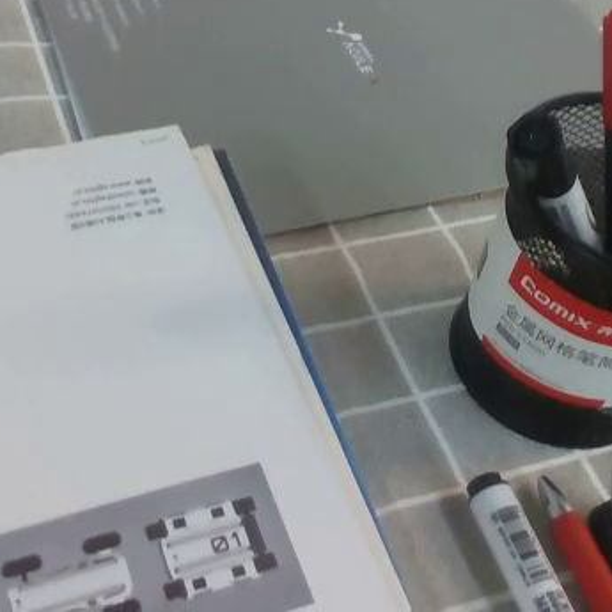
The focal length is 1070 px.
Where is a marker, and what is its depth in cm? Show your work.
Position in the image: (531, 577)
Edges: (496, 559), (536, 538)
Span in the image = √((536 − 496)² + (559 − 538)²) = 45 px
Real span ≈ 1.5 cm
Distance from the camera = focal length × real span ÷ span in the image = 1070 × 1.5 ÷ 45 = 35.7 cm
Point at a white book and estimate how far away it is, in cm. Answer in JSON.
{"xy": [31, 389], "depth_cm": 32.2}
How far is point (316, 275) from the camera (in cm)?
43.8
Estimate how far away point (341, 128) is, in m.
0.502
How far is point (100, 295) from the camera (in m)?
0.350
